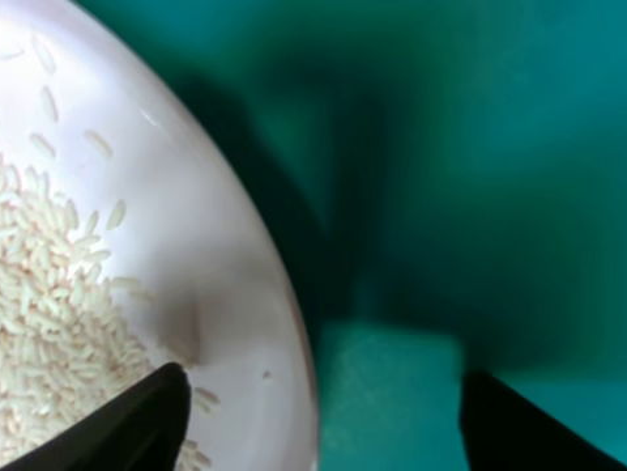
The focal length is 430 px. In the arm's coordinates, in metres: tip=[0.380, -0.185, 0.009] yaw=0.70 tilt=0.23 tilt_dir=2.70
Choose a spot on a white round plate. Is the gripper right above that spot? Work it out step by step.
White round plate: at (190, 242)
Spot straight below the gripper: (327, 360)
Error right in the image ≈ -0.030 m
Error up in the image ≈ 0.032 m
Image right, in the arm's axes = (cos(yaw), sin(yaw)) = (cos(0.70), sin(0.70)) = (0.765, 0.644)
Image up, in the arm's axes = (-sin(yaw), cos(yaw)) = (-0.644, 0.765)
Move = error right · image right + error up · image up = -0.030 · (0.765, 0.644) + 0.032 · (-0.644, 0.765) = (-0.044, 0.005) m
Target = tip + move = (0.380, -0.185) + (-0.044, 0.005) = (0.336, -0.180) m
Length of the move = √((-0.044)² + 0.005²) = 0.044 m
Lined up (within 0.02 m)? 0.044 ≥ 0.02, so no
